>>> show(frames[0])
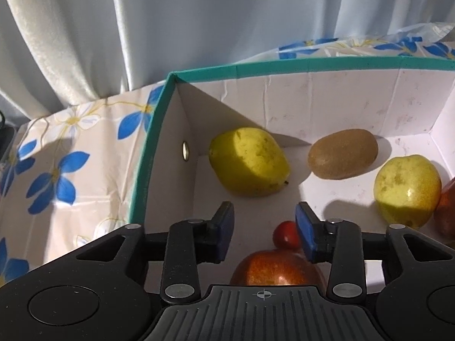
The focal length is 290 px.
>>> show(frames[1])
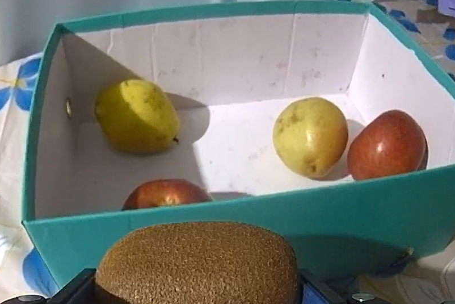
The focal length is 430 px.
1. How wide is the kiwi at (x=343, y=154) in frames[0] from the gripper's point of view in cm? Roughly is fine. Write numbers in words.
Five centimetres
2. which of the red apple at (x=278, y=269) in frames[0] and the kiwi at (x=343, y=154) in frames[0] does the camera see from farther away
The kiwi
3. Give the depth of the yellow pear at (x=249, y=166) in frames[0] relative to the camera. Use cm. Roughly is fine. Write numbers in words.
Twenty-three centimetres
